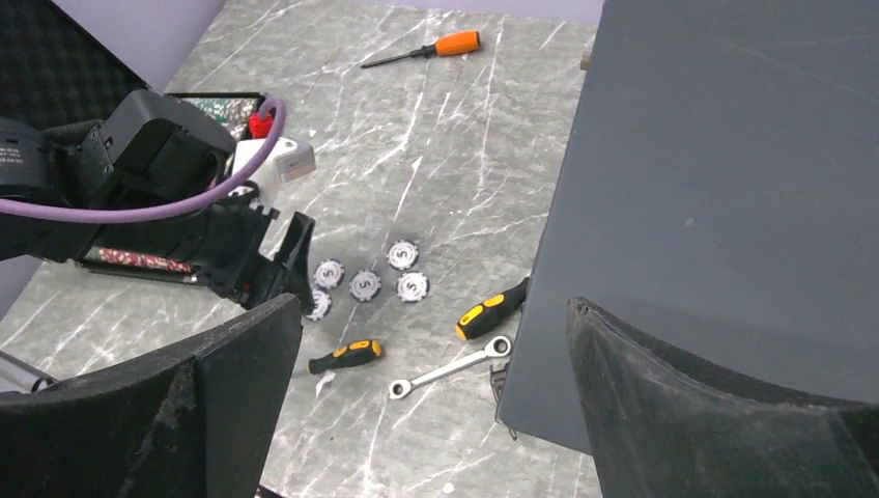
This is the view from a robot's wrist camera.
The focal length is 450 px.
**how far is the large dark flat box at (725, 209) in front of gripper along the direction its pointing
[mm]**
48 mm or so.

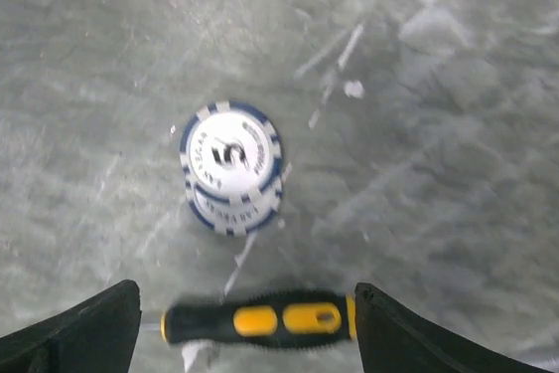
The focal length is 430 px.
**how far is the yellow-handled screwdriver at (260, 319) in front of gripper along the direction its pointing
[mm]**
6 mm or so.

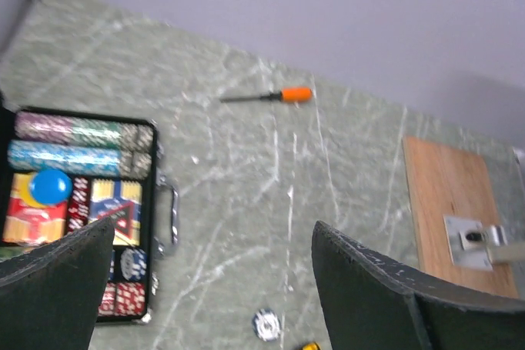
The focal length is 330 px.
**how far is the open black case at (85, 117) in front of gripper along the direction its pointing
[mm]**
302 mm or so.

